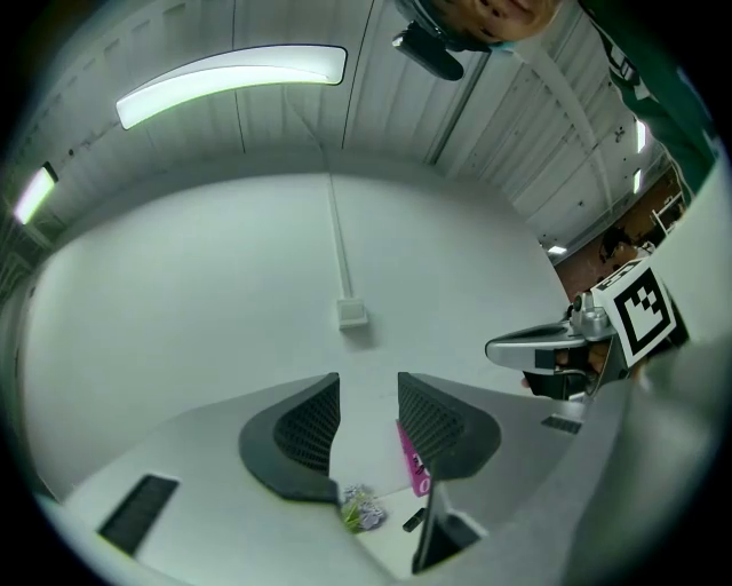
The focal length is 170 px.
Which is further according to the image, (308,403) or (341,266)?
(341,266)

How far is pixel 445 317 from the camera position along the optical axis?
622mm

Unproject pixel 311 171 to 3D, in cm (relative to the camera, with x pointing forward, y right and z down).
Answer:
(84.3, -31.3, -68.9)

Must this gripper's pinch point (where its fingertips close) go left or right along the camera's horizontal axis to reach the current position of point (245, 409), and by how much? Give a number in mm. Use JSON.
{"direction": "left", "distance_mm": 60}

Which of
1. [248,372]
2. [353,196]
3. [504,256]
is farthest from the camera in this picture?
[504,256]

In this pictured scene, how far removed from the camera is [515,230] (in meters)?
1.159

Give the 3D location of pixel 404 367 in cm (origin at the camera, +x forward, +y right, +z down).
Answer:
(50.9, 11.9, 24.1)

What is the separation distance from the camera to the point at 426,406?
0.079 meters

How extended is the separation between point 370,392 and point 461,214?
1128 mm

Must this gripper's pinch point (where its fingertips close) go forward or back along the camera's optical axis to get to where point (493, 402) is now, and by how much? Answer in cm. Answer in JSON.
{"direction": "back", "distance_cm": 5.1}

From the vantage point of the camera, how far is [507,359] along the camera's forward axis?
0.143m

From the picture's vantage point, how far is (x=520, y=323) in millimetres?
717

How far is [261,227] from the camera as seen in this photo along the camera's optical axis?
615mm

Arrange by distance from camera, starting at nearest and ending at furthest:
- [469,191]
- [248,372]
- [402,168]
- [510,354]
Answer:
[510,354], [248,372], [402,168], [469,191]

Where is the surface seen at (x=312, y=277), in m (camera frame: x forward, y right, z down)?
(0.571, -0.183, -0.048)

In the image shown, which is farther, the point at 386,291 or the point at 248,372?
the point at 386,291

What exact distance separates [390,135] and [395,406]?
1.593 m

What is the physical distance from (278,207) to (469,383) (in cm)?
105.5

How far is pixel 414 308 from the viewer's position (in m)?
0.608

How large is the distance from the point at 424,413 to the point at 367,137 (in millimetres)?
1498

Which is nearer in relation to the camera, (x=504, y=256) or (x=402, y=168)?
(x=504, y=256)

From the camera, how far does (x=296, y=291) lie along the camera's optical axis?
53.9 centimetres

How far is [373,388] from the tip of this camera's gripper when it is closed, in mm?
423

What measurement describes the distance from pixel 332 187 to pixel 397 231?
1.380ft

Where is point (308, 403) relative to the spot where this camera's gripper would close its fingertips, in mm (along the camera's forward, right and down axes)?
(-38, -36, 0)

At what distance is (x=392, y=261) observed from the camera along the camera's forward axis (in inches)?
26.60

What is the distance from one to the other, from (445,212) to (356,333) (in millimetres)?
901
